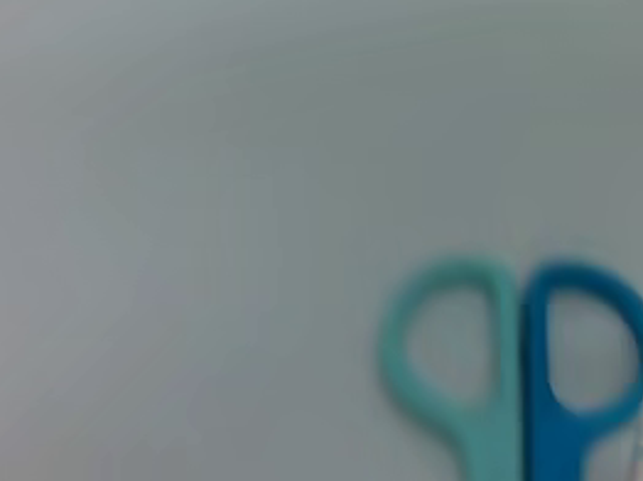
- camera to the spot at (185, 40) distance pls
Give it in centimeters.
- 32.2cm
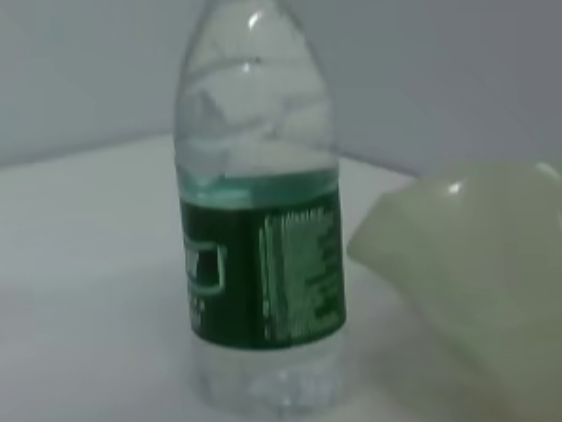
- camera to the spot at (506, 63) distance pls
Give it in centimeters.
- 64.1cm
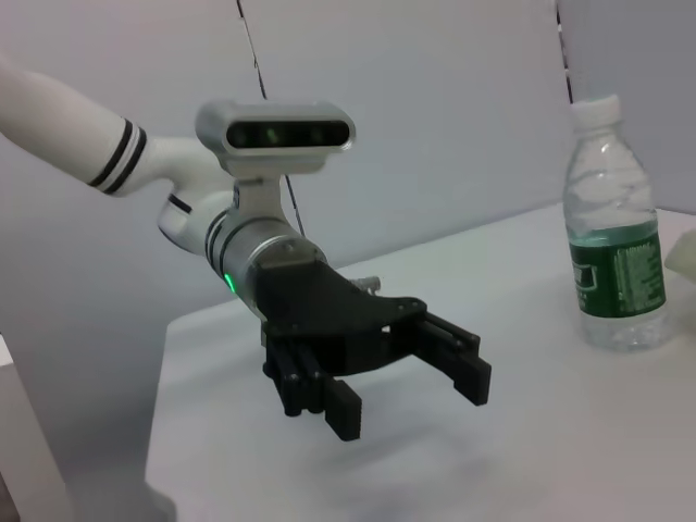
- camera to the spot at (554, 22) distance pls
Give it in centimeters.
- 89.4cm
